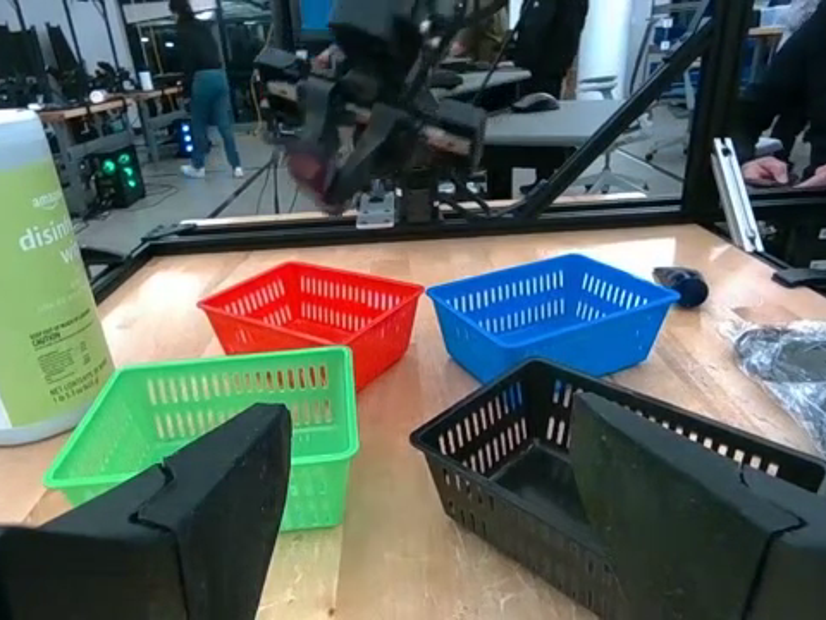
Q1. In image coordinates, must the black tray at pixel 494,445 move up or down to reach the red tray at pixel 303,307?
A1. up

Q2. If someone dragged the red tray at pixel 303,307 to the black tray at pixel 494,445, would that drag bring the object closer to the camera or farther from it?
A2. closer

Q3. On which side of the gripper does the red tray at pixel 303,307 appear in the picture, right or left?
A3. left

Q4. Which way must the black tray at pixel 494,445 move to reach the green tray at pixel 166,402, left or right?
A4. left

Q5. Assuming the red tray at pixel 303,307 stays put, should the green tray at pixel 166,402 be carried down or up in the picture to reach it?
A5. up

Q6. If a person carried the red tray at pixel 303,307 to the green tray at pixel 166,402, would they be moving it farther from the camera or closer to the camera?
A6. closer

